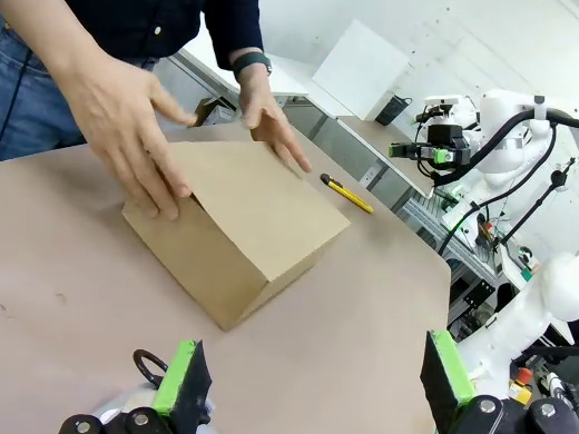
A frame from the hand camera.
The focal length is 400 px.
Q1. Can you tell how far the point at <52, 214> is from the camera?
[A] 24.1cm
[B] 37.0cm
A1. [B]

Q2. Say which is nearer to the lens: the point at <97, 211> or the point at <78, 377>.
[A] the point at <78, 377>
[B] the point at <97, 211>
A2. [A]

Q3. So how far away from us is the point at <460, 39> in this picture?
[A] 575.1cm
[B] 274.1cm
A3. [B]

